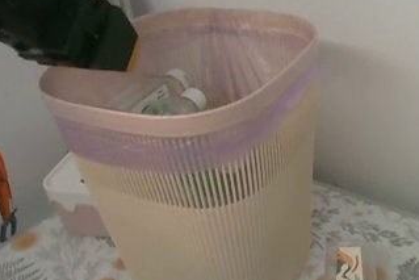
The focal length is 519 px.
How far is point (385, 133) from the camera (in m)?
0.76
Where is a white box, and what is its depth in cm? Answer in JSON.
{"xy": [74, 192], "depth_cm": 72.2}
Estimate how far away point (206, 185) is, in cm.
45.3
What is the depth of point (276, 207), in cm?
53.4
